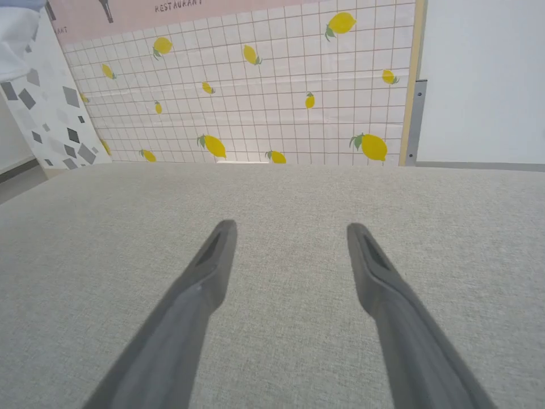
Operator: Which is closer to where the photo was taken from, the surface at (111, 191) or the surface at (58, 325)? Answer in a sentence.
Robot: That would be the surface at (58, 325).
Operator: The surface at (217, 173) — depth? Answer in a sentence.
Robot: Its depth is about 458 millimeters.
Operator: How far from the camera would you say the surface at (329, 142) is? Tell me briefly.
Robot: Roughly 941 millimeters from the viewpoint.
Operator: Am I right that the surface at (485, 165) is closer to the camera than the surface at (501, 341), or not? Reply YES or NO.
Robot: NO
Operator: i need the depth for the surface at (91, 51)
Tell me briefly.
Robot: 1043 millimeters, roughly.
